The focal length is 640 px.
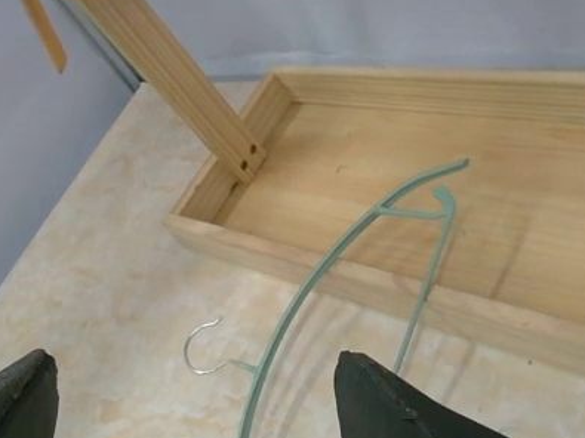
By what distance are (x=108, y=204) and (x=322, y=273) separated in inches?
15.96

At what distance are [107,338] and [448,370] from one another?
14.94 inches

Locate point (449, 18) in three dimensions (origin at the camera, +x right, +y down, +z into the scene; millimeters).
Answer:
(158, -204, 699)

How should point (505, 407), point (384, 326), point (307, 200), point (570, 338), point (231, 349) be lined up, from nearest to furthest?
point (570, 338) < point (505, 407) < point (384, 326) < point (231, 349) < point (307, 200)

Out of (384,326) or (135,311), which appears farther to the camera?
(135,311)

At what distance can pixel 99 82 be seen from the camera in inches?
39.56

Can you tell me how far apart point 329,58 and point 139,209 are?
1.000 feet

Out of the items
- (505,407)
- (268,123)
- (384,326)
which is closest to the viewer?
(505,407)

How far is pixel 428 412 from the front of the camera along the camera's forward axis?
0.105 metres

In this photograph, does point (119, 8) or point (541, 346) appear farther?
point (119, 8)

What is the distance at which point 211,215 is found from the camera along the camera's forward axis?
71.7 cm

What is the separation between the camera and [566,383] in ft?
1.522

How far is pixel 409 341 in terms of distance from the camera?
20.17 inches

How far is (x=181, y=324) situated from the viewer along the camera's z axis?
25.92 inches

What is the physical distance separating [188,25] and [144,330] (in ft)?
1.503

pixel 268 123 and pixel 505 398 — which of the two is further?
pixel 268 123

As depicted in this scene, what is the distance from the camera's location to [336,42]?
2.630 ft

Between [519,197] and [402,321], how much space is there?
146 millimetres

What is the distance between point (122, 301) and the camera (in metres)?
0.721

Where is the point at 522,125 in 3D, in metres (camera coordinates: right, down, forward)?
(0.205, -0.083, 0.618)

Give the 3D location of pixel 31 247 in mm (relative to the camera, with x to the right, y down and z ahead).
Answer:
(-371, 41, 874)

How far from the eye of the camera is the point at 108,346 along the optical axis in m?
0.685

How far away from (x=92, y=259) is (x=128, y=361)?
0.611ft
